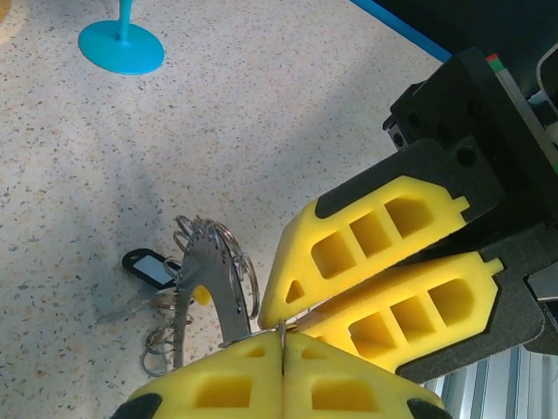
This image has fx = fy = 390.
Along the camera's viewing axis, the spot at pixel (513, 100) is 4.3 inches out.
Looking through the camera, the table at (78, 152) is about 11.4 inches away.
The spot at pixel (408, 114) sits 5.4 inches from the camera.
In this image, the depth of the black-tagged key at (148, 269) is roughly 10.2 inches.
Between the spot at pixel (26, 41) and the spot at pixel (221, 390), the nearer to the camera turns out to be the spot at pixel (221, 390).
